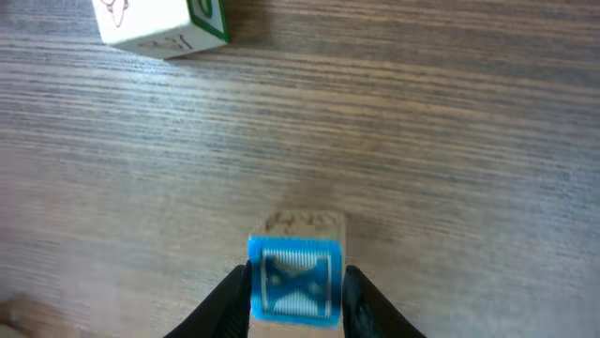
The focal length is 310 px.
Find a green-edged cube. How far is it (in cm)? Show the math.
Location: (160, 23)
Edges: (98, 29), (227, 29)
Size in the image = 227 - 98 = 129 px
Physical size ~ 4.1 cm
Distance from the camera = focal length * physical size / size in the image = 310 * 4.1 / 129 = 9.9 cm
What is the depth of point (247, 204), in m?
0.13
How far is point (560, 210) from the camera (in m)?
0.11
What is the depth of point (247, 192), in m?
0.13
